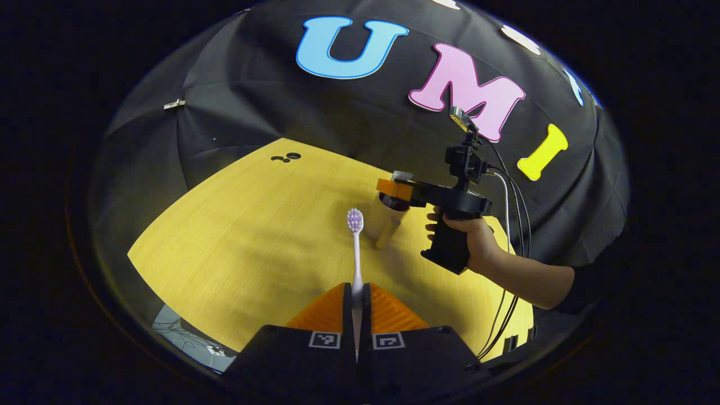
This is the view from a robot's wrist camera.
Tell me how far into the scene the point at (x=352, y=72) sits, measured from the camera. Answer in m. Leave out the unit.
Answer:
0.385
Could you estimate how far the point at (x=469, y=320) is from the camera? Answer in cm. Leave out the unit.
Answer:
27.2
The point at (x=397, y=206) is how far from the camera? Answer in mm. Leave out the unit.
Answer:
345
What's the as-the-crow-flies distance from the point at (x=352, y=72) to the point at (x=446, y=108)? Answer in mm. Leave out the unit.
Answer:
307
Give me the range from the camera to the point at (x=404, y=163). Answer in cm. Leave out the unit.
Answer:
63.4
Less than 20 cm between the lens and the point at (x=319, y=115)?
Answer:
No.
